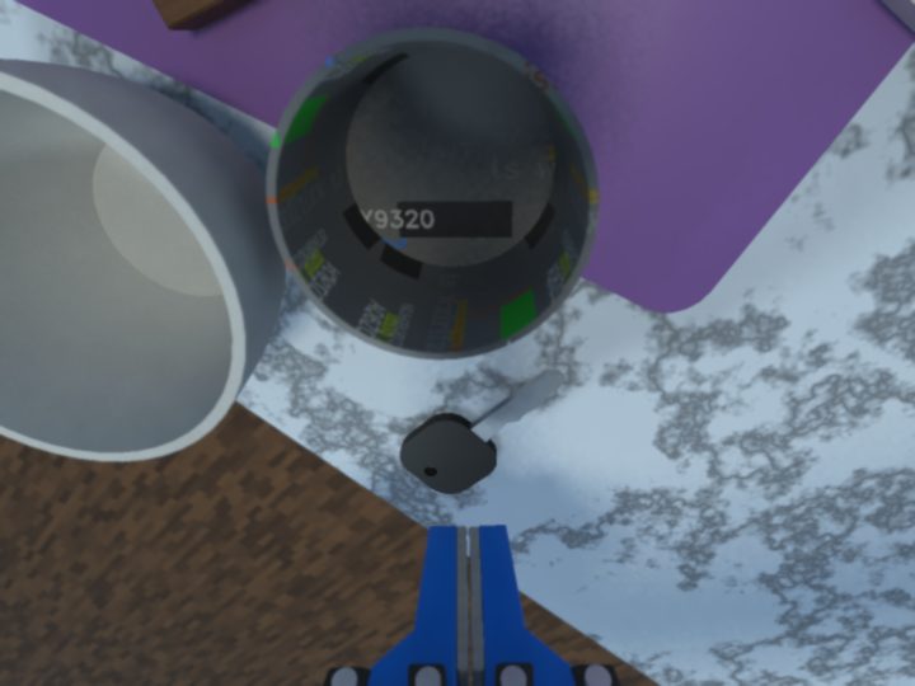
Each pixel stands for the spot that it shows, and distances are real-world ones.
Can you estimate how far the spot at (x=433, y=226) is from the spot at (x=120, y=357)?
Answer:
77 mm.
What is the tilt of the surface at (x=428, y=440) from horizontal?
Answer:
0°.
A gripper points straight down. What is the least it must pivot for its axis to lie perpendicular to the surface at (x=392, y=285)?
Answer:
87°.
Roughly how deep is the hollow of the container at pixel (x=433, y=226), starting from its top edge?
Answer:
35 mm.
